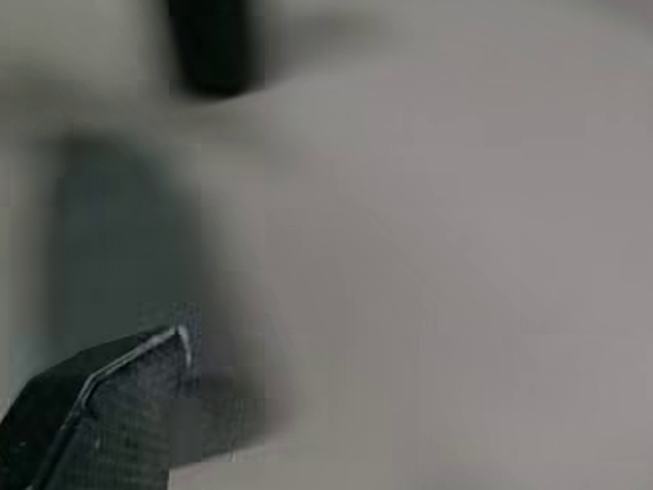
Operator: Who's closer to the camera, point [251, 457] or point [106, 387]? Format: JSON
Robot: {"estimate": "point [106, 387]"}
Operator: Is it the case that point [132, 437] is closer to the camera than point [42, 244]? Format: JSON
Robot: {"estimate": true}
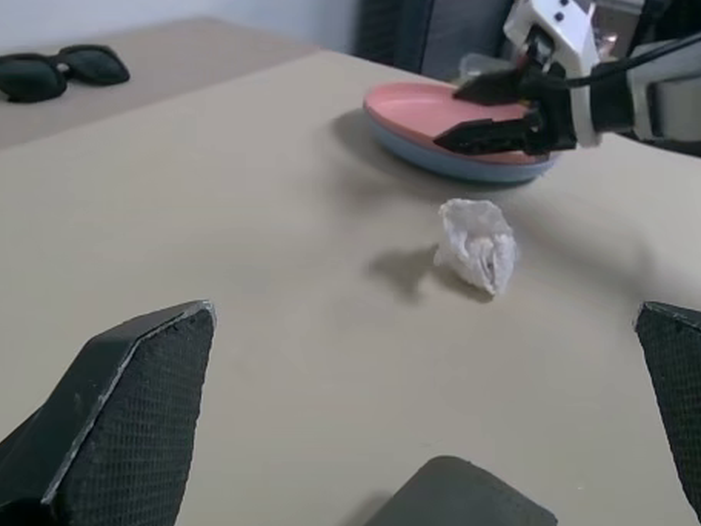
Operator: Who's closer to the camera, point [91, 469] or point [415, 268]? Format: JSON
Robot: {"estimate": "point [91, 469]"}
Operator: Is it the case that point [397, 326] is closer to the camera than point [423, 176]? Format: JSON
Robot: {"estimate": true}
